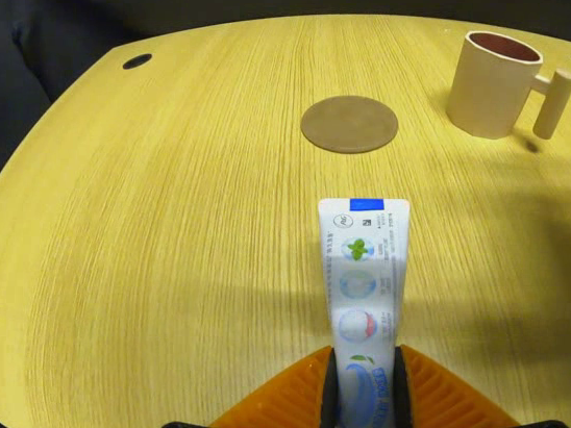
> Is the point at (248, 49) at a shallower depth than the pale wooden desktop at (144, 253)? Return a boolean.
false
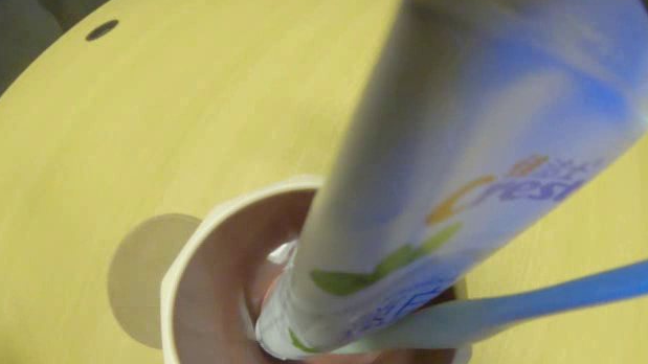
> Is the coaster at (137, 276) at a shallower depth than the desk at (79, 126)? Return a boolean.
true
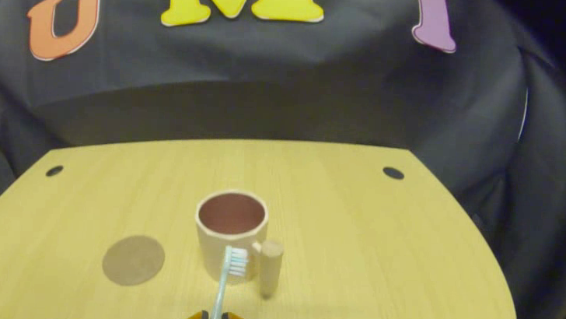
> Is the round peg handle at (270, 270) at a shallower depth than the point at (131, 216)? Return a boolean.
true
